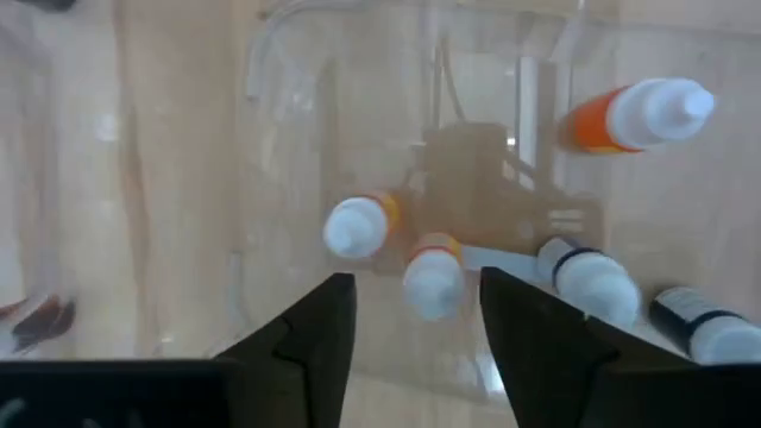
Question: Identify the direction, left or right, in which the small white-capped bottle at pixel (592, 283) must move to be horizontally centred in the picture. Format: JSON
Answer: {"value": "left"}

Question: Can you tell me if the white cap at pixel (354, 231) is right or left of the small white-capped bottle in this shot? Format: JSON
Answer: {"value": "left"}

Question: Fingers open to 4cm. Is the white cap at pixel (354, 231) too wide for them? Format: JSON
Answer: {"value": false}

